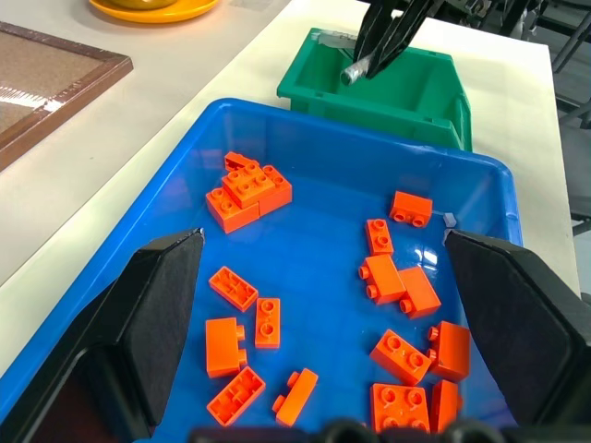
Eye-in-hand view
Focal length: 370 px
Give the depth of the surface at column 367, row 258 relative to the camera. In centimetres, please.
approx. 24.9 cm

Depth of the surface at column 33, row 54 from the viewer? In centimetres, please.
approx. 38.6 cm

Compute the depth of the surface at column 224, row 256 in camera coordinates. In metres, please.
approx. 0.258 m

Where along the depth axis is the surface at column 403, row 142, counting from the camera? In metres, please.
approx. 0.270 m

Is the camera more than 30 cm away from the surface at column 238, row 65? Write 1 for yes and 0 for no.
1

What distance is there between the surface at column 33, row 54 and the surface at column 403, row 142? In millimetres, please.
approx. 399 mm

